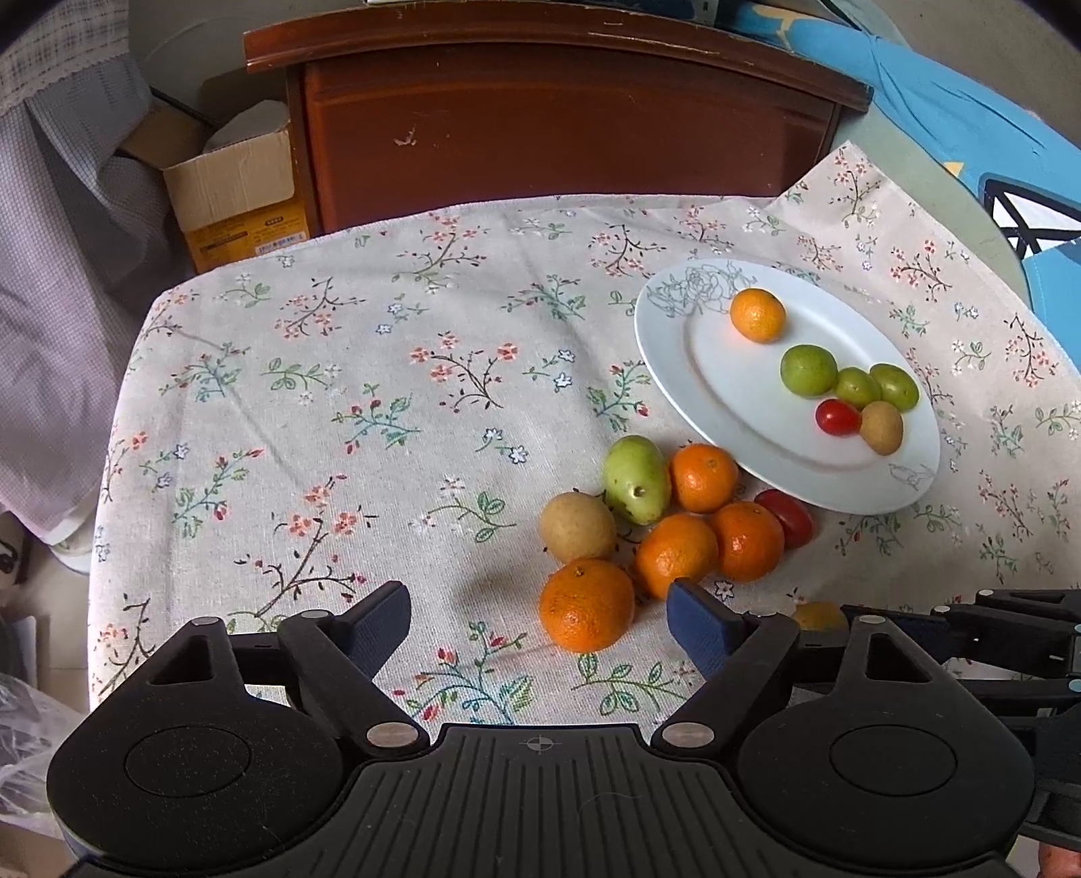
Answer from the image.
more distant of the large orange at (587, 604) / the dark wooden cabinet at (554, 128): dark wooden cabinet
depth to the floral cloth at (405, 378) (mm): 238
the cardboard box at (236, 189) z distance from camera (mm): 332
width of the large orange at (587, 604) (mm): 33
